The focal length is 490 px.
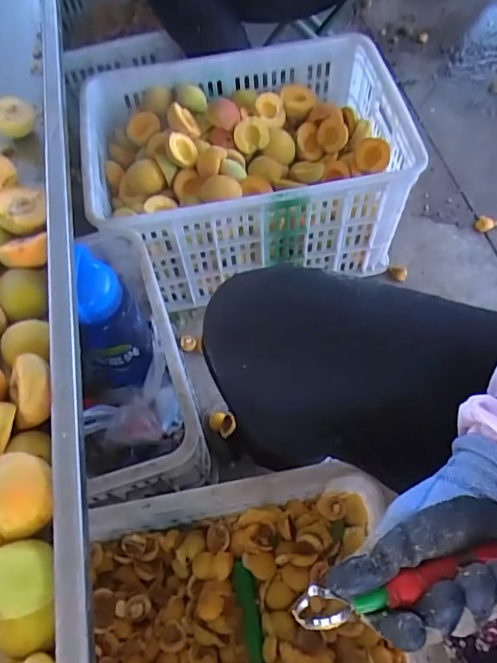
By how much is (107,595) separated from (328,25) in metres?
1.39

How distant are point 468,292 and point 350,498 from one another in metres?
0.55

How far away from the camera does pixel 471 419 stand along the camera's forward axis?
339 mm

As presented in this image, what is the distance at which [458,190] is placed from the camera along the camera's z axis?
1.13m

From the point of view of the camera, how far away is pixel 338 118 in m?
0.93

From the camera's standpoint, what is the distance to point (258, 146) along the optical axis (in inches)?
36.39

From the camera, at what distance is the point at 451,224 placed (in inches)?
42.78

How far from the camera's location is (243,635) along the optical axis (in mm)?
540

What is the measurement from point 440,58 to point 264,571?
1.46m

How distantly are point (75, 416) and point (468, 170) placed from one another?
3.596ft

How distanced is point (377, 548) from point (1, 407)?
1.015ft

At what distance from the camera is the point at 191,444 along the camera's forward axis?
0.57 meters

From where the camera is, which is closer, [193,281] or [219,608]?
[219,608]

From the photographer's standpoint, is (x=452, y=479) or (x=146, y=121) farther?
(x=146, y=121)

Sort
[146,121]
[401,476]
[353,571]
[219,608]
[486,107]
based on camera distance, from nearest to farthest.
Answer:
[353,571]
[401,476]
[219,608]
[146,121]
[486,107]

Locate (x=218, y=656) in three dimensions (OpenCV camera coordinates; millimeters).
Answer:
(-33, 354, 534)

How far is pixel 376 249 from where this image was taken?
3.061 ft

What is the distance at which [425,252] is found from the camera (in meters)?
1.01

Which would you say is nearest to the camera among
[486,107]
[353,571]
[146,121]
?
[353,571]

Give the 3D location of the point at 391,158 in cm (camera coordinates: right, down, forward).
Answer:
(25.1, -30.3, 85.6)

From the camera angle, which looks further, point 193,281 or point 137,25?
point 137,25

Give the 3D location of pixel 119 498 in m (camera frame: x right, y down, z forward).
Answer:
(-0.169, 0.219, 0.644)

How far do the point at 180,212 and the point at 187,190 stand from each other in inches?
6.05
